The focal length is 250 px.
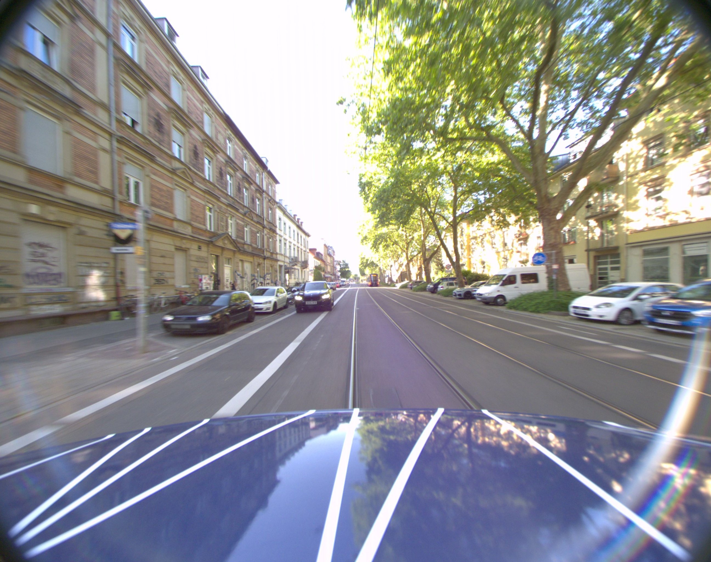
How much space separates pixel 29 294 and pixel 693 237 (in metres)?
32.8

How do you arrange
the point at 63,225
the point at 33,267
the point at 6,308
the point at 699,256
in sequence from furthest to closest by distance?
the point at 699,256
the point at 63,225
the point at 33,267
the point at 6,308

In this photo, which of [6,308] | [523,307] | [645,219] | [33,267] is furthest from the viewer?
[645,219]

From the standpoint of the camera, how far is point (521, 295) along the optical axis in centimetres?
1545

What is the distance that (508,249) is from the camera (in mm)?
35044

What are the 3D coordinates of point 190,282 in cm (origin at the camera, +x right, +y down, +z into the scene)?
(-1078, -7, 1616)

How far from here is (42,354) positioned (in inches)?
248

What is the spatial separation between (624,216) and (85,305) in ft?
111

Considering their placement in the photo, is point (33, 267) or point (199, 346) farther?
point (33, 267)

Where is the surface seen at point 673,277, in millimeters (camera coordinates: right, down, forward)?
(21273, -414, 16791)

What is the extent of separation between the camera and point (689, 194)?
16.0 metres

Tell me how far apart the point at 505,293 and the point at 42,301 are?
21058 millimetres

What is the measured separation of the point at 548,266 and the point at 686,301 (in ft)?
19.2

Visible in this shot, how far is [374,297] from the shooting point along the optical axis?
25.4m

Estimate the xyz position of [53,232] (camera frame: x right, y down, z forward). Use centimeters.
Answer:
(-1095, -183, 900)

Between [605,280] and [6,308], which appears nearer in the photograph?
[6,308]

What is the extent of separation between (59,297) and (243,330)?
6.48 metres

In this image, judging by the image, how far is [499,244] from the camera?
37112mm

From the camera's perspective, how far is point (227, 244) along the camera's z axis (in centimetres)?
2046

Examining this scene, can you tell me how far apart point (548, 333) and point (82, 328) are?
1698cm

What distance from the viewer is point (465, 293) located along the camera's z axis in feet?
68.7

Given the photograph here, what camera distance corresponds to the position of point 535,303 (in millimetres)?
12675

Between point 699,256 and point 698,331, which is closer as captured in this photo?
point 698,331
